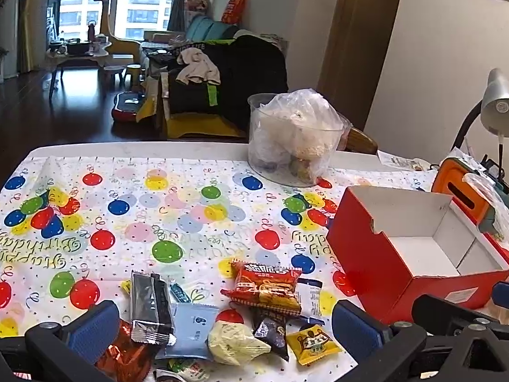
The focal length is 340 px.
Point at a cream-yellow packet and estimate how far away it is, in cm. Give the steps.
Location: (232, 342)
Edges: (207, 339), (270, 351)
Apparent span = √((270 - 207)² + (351 - 339)²) = 64 px
Physical span ≈ 6.7 cm
Distance from the camera = focal length × physical span / apparent span = 340 × 6.7 / 64 = 35.6 cm
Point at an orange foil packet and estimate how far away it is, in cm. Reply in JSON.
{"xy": [121, 356], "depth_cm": 31.1}
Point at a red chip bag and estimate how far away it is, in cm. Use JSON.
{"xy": [267, 285], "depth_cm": 41.6}
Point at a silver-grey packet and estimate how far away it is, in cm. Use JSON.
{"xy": [150, 306], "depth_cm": 36.8}
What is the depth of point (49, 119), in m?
2.65
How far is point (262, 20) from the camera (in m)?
2.50
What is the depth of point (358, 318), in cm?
11.2
